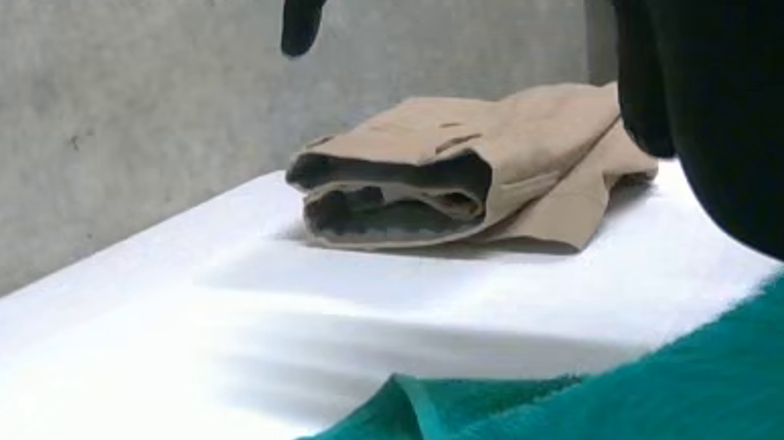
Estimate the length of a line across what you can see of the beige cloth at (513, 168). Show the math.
True span ≈ 24.7 cm
Endpoints: (288, 176), (655, 164)
Span in pixels = √((655 - 288)² + (176 - 164)²) = 367 px
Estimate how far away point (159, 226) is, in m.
0.788
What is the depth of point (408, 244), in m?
0.510
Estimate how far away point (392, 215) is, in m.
0.542
